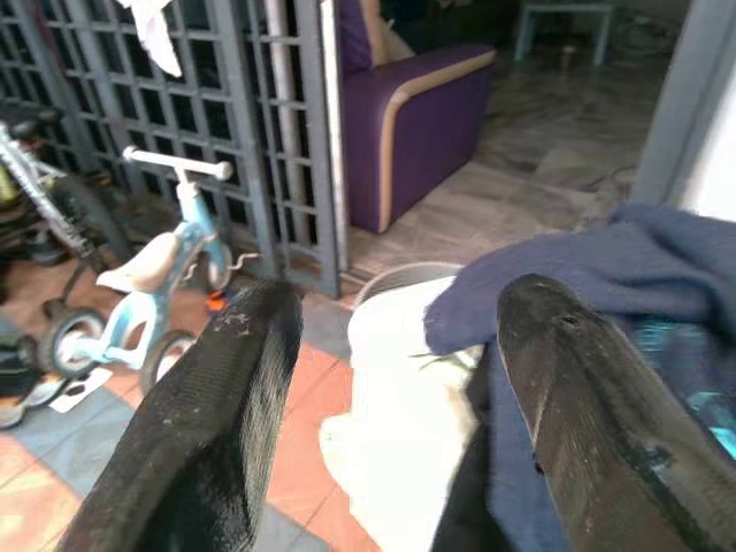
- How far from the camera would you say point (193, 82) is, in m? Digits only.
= 1.103
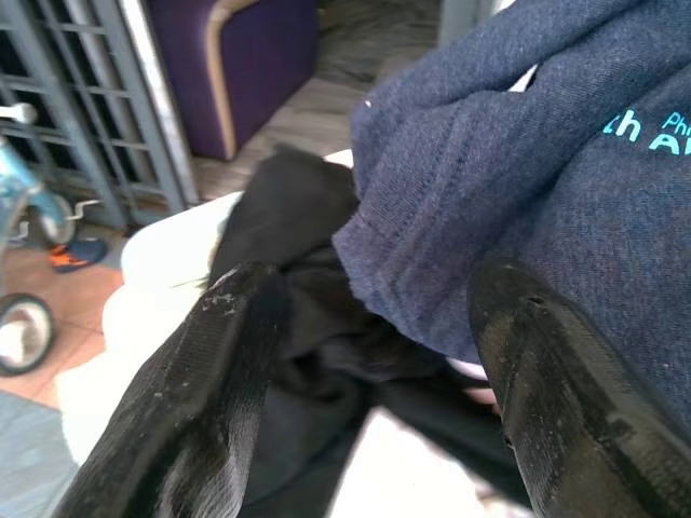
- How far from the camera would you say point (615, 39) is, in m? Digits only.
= 0.110
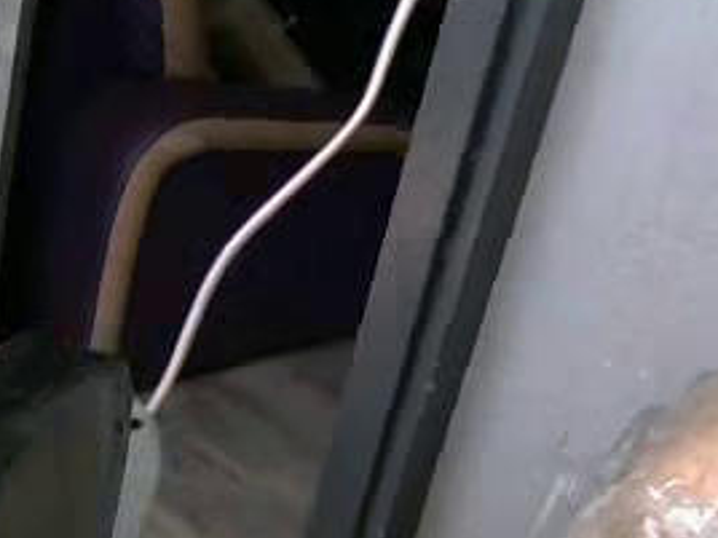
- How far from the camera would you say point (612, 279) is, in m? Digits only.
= 0.792
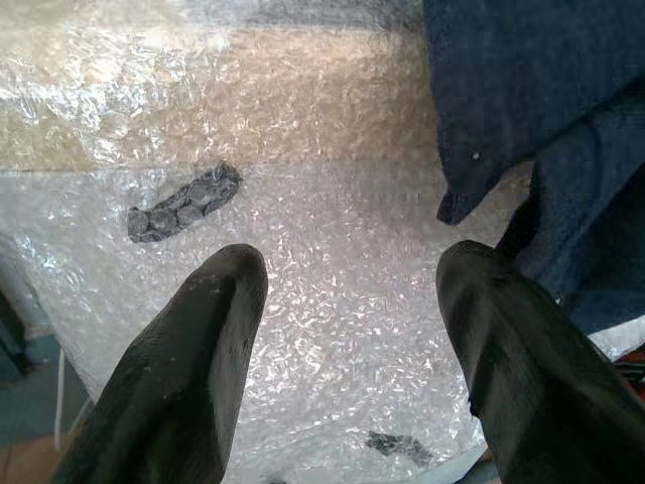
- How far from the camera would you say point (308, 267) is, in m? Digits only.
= 0.197
